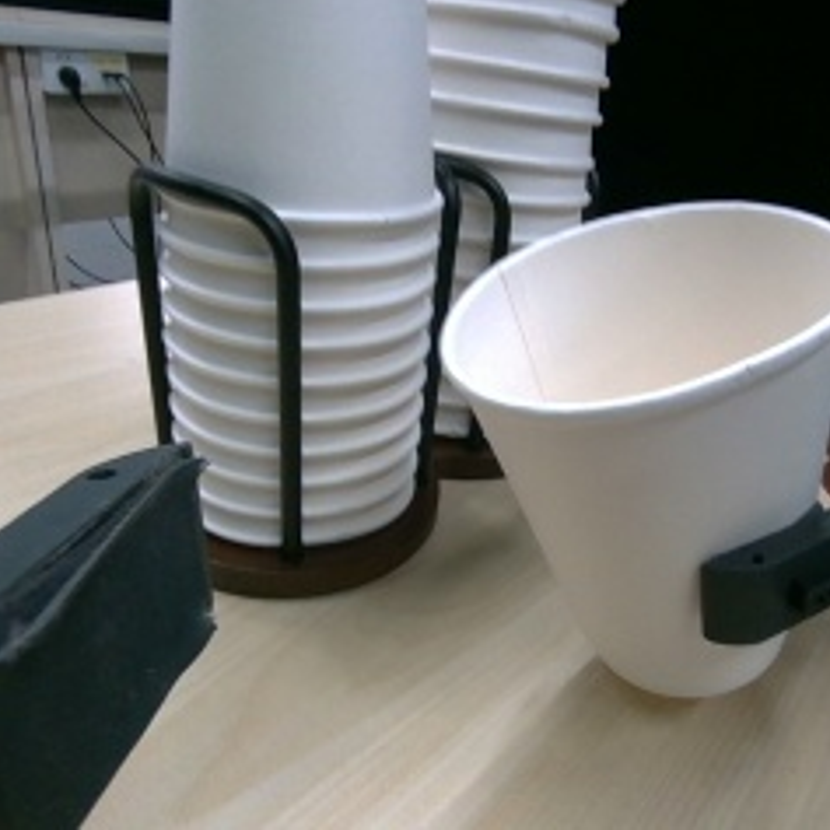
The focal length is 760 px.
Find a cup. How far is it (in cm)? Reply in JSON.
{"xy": [649, 407], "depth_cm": 14.3}
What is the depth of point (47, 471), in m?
0.296
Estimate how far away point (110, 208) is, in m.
1.638
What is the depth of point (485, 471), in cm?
32.6
